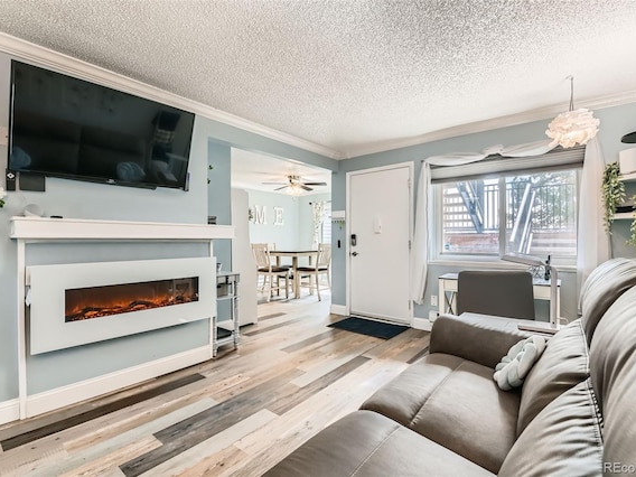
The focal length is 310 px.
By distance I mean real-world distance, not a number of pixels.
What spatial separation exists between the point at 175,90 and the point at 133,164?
0.75 meters

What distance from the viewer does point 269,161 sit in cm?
511

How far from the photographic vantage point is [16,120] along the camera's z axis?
6.19 feet

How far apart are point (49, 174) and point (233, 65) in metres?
1.42

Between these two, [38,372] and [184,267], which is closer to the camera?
[38,372]

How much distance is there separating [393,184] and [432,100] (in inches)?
55.0

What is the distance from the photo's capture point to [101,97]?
7.16ft

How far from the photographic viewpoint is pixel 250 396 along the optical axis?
88.0 inches

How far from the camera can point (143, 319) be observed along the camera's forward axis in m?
2.46

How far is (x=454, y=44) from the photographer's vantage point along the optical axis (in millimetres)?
2010

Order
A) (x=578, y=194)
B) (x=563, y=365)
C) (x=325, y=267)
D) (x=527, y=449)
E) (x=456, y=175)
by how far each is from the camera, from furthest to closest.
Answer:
(x=325, y=267) → (x=456, y=175) → (x=578, y=194) → (x=563, y=365) → (x=527, y=449)

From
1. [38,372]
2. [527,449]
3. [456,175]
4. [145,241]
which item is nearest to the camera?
[527,449]

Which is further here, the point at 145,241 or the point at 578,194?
the point at 578,194

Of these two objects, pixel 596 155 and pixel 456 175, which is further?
pixel 456 175

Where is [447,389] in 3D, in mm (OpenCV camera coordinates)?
(573, 667, 1392)

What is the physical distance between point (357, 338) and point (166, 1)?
10.7 ft

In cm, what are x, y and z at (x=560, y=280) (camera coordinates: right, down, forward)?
(233, 40, 302)

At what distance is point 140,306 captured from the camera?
2.50 meters

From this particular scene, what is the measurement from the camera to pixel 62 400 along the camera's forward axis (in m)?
2.11

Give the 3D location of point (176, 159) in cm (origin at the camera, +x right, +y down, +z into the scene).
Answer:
(-118, -66, 263)

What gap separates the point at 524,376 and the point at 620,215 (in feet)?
7.11

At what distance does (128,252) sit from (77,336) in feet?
2.15

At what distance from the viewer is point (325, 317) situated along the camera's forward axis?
4469 mm
